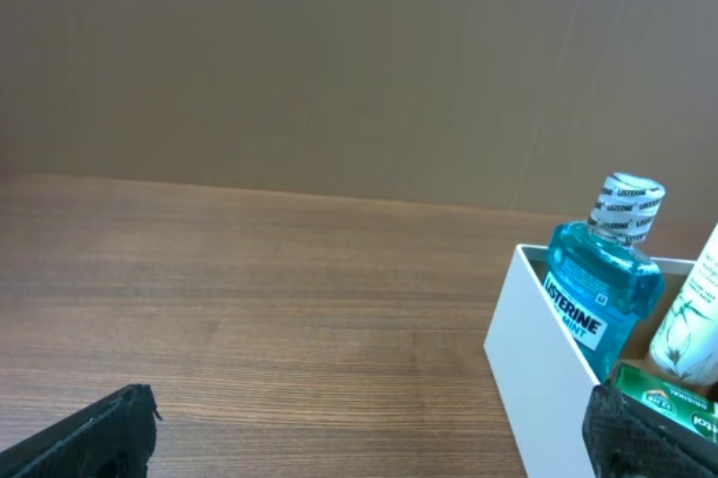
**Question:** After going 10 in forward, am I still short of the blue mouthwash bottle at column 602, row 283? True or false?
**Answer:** False.

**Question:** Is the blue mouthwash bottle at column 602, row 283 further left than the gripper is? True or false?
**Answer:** False.

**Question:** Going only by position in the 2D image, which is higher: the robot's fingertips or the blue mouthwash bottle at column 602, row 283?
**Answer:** The blue mouthwash bottle at column 602, row 283.

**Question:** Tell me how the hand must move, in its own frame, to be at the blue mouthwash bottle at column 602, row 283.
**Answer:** 5.3 in to the right, 2.4 in down and 6.1 in forward.

